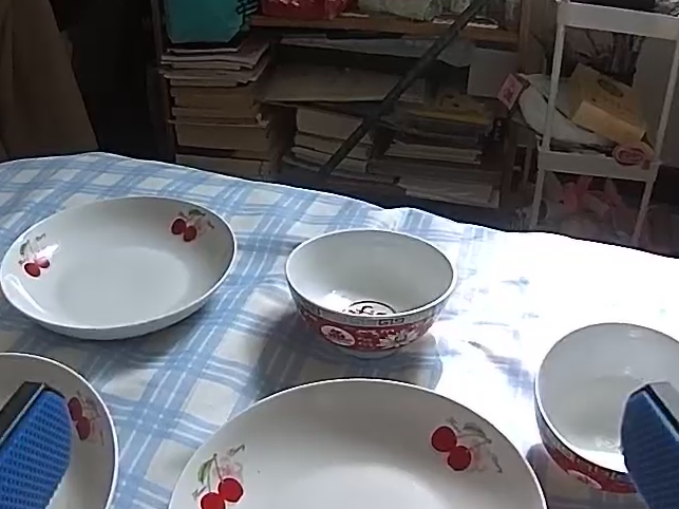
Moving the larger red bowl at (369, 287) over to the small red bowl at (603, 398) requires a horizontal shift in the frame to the right.
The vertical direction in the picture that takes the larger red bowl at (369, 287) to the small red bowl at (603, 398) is down.
